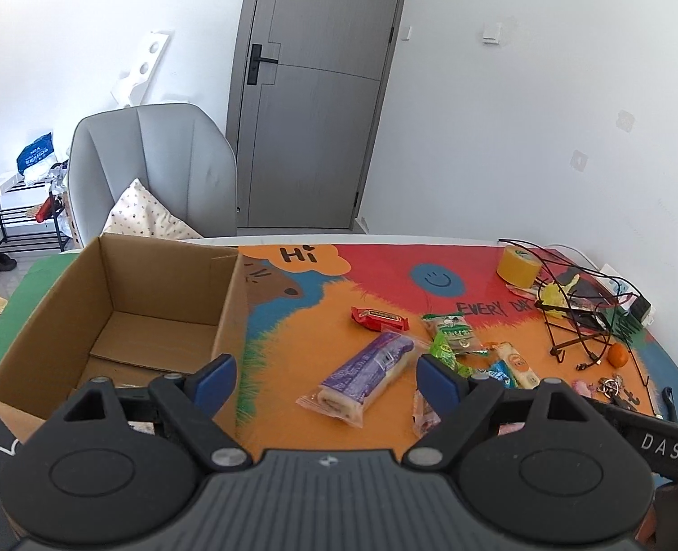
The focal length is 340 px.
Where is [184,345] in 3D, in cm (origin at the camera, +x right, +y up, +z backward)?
(-14.6, -6.7, -29.0)

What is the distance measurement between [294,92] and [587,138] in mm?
1409

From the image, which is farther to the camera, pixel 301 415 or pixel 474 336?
pixel 474 336

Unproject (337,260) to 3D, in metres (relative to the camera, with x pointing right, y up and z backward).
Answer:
(-0.003, 0.022, -0.488)

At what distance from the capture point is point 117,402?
0.070 m

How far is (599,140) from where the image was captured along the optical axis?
62.8 centimetres

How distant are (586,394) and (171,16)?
6.470 ft

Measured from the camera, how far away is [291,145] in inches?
68.59

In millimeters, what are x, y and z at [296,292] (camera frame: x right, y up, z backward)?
(-52, -21, -408)

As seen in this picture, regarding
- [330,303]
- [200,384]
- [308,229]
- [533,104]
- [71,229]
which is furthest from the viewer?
[308,229]

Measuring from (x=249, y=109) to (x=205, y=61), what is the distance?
14.13 inches

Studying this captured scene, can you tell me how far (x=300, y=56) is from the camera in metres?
1.458

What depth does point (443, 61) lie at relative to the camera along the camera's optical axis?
47.19 inches

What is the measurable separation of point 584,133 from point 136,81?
1780 millimetres

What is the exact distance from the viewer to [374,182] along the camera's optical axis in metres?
1.888

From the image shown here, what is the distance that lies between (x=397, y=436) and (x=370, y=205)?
1792 mm

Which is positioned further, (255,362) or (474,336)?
(474,336)

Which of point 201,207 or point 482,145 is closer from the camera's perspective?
point 201,207

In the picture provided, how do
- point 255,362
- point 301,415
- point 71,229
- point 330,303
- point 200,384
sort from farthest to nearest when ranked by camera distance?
point 71,229
point 330,303
point 255,362
point 301,415
point 200,384

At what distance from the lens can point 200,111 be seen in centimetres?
76.3

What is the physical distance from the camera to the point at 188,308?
0.306m

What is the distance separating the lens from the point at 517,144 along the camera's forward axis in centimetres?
91.4

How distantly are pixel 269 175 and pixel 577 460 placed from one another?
190.4 cm
